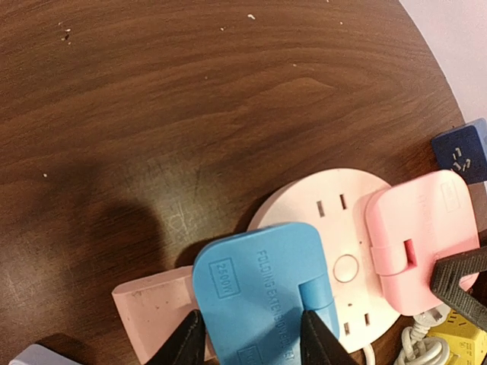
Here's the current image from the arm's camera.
Relative to my fingers, the small pink adapter @ (420, 220) is on my right.
Seen from the hand camera, aiming at the small pink adapter @ (420, 220) calls for a shift up.
The distance from the camera to the small pink adapter @ (420, 220) is 10 cm.
